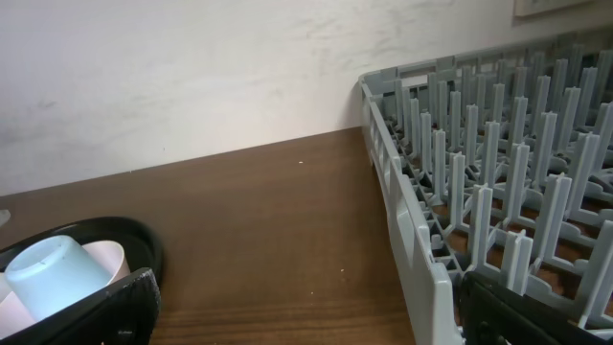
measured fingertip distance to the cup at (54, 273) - 0.297 metres
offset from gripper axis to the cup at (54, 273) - 0.227 metres left and 0.129 metres down
